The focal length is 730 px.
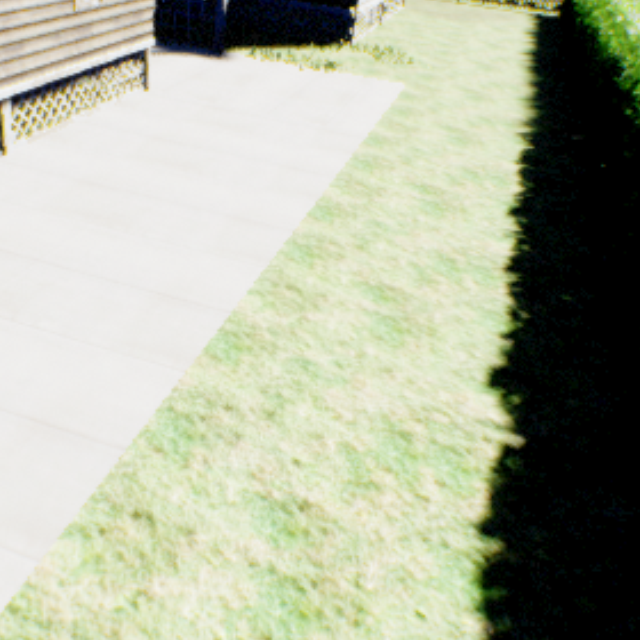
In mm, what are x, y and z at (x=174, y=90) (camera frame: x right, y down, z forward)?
(-3254, -5119, 15782)

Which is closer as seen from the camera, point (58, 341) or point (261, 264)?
point (58, 341)

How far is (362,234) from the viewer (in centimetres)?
1062

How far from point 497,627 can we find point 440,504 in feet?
3.74

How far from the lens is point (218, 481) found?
6031mm

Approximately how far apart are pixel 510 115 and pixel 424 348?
11.3 metres

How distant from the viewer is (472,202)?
40.5 ft

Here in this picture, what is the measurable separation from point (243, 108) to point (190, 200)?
17.1ft

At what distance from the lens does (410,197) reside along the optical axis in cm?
1213

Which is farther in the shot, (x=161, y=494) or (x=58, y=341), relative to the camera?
(x=58, y=341)

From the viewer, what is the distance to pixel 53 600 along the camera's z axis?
4.86 m

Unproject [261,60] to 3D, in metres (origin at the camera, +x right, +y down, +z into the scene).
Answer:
(-1.62, -7.02, 19.32)

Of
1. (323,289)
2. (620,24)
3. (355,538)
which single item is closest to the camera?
(355,538)

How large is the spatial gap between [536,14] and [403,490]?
33606 millimetres

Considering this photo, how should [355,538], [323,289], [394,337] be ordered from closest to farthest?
[355,538] → [394,337] → [323,289]

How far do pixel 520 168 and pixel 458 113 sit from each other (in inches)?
141

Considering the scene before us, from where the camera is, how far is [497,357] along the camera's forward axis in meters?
8.30

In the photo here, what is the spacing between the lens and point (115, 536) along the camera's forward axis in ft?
17.7

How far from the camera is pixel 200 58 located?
18673mm

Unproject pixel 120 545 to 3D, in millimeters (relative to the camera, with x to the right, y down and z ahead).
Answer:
(-1480, 1636, 5326)

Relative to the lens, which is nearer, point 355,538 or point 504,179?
point 355,538

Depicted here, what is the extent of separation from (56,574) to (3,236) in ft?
17.6

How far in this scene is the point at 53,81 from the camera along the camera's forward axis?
12049 millimetres
